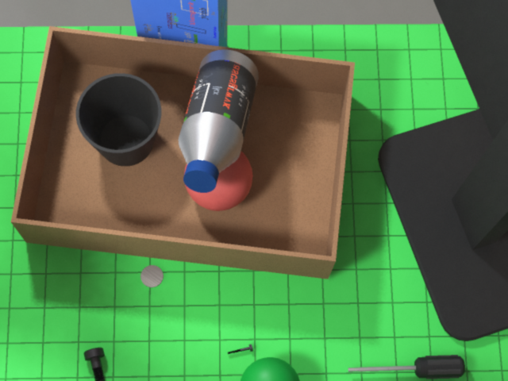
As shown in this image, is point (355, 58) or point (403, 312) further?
point (355, 58)

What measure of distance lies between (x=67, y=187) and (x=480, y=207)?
0.404 meters

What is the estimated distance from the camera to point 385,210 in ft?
3.411

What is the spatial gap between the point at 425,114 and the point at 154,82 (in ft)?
0.927

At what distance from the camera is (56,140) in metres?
1.051

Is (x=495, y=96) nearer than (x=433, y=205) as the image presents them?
Yes

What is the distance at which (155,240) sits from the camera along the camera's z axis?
949mm

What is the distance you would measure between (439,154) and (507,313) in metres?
0.172

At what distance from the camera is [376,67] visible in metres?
1.087

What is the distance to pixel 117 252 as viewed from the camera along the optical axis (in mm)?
1016

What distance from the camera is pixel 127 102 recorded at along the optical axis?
1.034 m

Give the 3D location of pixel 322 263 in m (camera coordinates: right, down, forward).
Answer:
(0.064, 0.067, 0.958)

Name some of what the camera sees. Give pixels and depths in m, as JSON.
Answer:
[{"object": "bottle", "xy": [217, 117], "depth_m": 0.934}, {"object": "bolt", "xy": [95, 362], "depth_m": 0.973}]

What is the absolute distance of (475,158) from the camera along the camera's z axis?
1048mm

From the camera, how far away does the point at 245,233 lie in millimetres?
1026

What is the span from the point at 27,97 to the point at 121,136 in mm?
109

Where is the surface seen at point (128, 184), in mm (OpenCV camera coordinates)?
(-126, -6, 1038)
